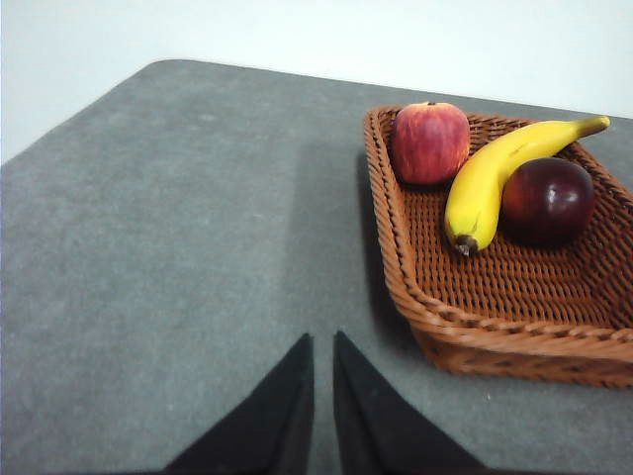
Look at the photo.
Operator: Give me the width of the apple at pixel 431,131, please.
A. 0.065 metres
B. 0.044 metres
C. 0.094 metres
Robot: A.
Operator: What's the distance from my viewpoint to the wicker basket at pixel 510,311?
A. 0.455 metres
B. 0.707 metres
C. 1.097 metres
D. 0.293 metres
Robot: D.
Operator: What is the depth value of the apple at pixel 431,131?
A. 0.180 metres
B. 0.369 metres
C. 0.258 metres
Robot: B.
